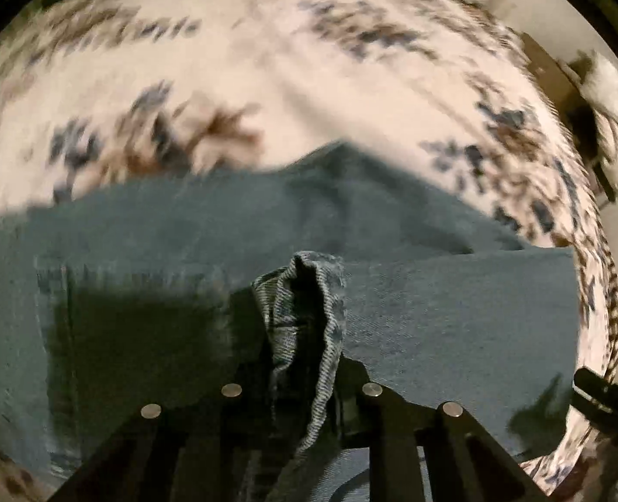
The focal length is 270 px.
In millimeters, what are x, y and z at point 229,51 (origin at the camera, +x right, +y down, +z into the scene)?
(-69, -185, 185)

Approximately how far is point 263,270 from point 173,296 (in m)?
0.052

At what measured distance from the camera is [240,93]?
17.0 centimetres

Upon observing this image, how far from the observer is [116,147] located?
0.457 ft

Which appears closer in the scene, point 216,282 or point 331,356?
point 331,356

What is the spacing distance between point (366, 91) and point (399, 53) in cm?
12.0

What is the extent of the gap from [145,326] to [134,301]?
0.055 feet

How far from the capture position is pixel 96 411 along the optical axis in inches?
3.78

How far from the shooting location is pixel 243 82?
0.572ft

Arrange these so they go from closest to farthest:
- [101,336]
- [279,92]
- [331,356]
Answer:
[331,356]
[101,336]
[279,92]

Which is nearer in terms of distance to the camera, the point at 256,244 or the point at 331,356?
the point at 331,356

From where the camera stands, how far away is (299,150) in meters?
0.162

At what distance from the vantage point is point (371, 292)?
0.485 ft

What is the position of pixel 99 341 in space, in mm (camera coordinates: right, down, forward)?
(-122, 51, 113)

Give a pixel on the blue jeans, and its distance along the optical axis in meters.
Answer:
[448, 322], 0.155 meters

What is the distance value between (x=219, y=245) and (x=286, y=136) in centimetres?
8.3

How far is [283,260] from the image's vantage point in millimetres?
142

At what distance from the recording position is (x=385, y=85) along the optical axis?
204 mm
